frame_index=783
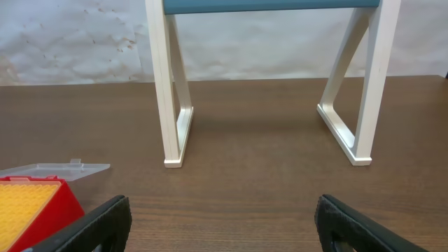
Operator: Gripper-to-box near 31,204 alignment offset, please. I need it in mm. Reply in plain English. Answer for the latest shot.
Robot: Adjust 203 mm left and 110 mm down.
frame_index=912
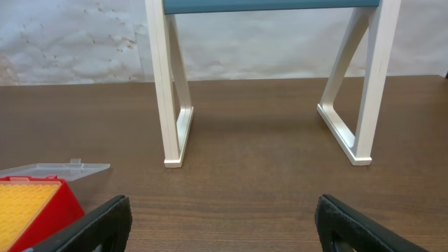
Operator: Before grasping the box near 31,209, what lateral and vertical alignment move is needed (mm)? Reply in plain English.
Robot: Jog 198 mm left and 111 mm down.
